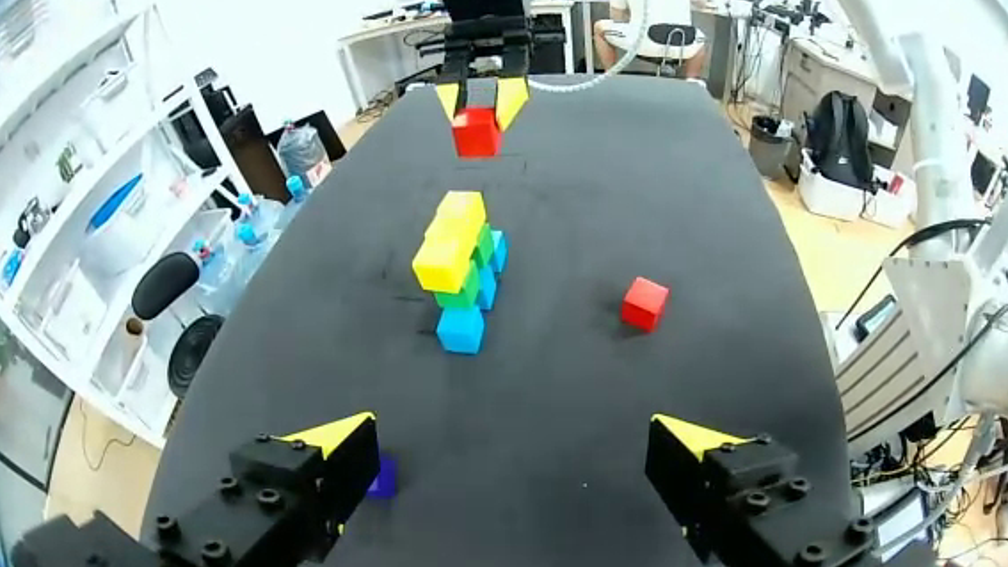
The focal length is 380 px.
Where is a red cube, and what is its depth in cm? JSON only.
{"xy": [646, 301], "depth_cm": 29.6}
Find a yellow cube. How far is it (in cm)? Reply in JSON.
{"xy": [441, 265], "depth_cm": 26.8}
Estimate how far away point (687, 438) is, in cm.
8.5
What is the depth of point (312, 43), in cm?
202.4
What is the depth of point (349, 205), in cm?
49.9
